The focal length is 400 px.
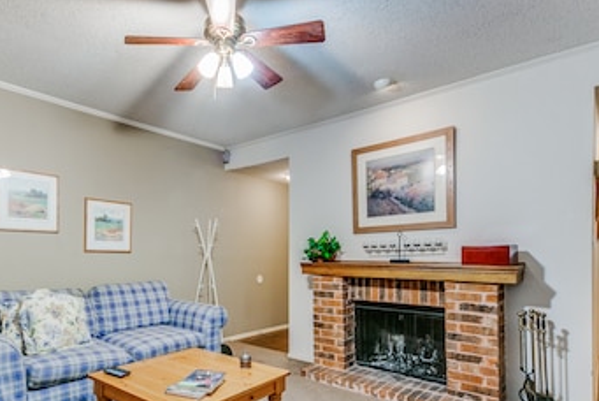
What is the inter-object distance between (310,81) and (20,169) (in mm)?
2443

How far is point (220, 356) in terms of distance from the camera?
2650mm

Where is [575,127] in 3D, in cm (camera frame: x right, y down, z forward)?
(176, -43, 322)

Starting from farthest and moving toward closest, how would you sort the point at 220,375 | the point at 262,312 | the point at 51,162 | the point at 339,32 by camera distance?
the point at 262,312 → the point at 51,162 → the point at 339,32 → the point at 220,375

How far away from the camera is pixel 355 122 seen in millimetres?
4170

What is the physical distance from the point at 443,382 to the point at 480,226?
127cm

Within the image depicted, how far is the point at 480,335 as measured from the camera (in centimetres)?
309

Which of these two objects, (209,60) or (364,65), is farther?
(364,65)

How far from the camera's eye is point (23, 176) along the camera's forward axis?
303cm

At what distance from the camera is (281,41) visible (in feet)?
7.12

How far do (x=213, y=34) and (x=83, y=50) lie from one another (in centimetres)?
104

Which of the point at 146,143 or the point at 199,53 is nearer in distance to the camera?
the point at 199,53

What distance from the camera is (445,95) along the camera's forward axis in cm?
374

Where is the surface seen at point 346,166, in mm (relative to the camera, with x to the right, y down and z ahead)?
(385, -289, 4182)

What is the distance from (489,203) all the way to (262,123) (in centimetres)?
216

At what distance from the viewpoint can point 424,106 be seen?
383 centimetres

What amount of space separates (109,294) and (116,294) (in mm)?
68

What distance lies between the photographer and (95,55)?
2.65 m

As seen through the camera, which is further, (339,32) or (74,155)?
(74,155)

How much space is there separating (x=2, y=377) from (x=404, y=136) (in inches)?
141

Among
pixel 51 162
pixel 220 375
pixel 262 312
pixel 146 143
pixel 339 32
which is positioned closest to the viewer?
pixel 220 375

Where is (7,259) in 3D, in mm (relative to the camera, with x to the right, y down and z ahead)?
(-2388, 469, 2853)

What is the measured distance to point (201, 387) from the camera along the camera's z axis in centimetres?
195
